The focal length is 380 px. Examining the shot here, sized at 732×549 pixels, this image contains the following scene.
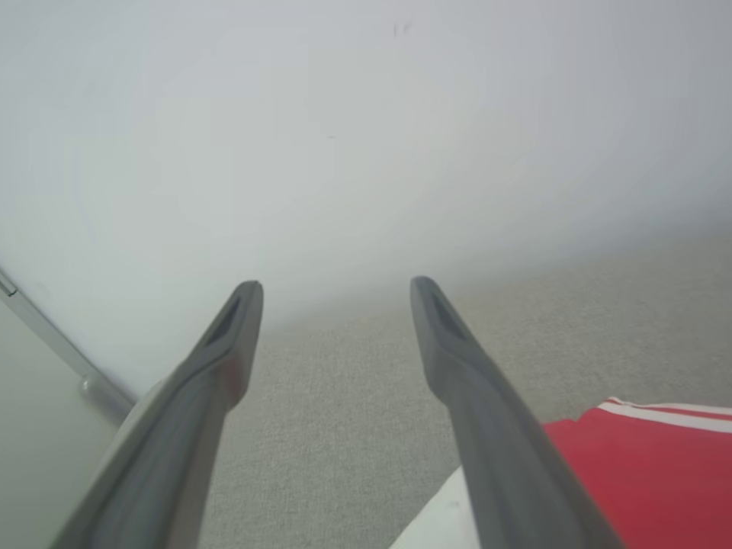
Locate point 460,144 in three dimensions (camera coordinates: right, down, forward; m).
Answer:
(0.117, -0.161, 0.458)

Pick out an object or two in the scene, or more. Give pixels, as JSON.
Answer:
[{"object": "garment", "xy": [708, 473]}]

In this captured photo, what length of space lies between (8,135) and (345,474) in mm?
605

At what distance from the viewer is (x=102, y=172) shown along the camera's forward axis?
1.612 ft

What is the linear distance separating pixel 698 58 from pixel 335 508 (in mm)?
572

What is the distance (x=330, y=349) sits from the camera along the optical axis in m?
0.382

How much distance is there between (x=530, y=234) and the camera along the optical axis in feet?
1.721

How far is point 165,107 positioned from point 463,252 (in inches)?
17.32

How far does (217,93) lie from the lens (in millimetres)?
433

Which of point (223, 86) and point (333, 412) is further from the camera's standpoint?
point (223, 86)

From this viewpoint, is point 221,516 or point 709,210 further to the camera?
point 709,210

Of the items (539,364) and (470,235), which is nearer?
(539,364)

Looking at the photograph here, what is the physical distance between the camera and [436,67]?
1.348 feet

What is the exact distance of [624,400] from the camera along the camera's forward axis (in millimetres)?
259

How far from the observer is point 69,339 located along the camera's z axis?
0.603 metres

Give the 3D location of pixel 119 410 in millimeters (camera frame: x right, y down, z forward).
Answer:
(-463, 256, 679)

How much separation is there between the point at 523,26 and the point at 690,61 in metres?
0.194

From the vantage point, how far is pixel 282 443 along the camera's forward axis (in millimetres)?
300
